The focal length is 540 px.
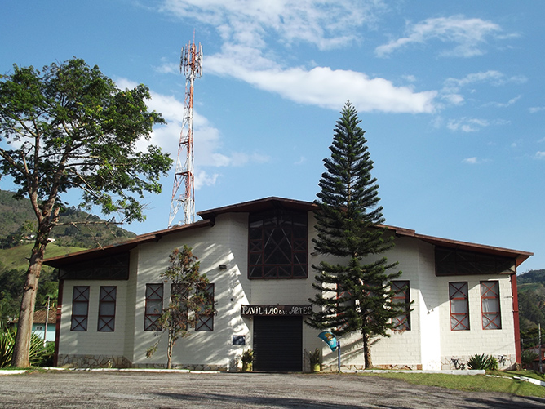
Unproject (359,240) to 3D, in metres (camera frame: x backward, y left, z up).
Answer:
(-18.48, -2.96, -1.22)

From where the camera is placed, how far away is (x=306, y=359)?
64.7 feet

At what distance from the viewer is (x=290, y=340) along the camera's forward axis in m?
20.1

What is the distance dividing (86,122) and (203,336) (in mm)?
8524

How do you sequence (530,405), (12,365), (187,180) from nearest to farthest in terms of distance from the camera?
(530,405) < (12,365) < (187,180)

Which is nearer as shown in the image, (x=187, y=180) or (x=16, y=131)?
(x=16, y=131)

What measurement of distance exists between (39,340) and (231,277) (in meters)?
6.98

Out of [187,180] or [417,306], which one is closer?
[417,306]

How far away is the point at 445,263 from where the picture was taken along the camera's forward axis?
67.0 feet

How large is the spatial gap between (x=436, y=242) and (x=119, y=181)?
37.8 feet

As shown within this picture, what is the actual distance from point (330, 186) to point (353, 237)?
88.1 inches

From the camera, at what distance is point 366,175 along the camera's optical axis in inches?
766

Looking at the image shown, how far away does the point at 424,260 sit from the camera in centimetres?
2020

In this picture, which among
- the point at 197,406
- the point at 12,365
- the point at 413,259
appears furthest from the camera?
the point at 413,259

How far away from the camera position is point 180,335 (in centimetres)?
1991

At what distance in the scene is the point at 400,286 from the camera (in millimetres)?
19892

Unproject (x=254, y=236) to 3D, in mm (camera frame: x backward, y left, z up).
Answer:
(-20945, 703, -1225)

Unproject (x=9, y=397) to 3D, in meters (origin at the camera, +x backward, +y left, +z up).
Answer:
(-8.76, 4.18, -3.08)

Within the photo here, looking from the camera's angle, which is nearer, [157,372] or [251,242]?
[157,372]

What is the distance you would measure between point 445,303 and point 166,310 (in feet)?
33.9

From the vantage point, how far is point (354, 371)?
60.7ft

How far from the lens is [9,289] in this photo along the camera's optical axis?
6887 centimetres

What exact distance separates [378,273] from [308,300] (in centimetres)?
281
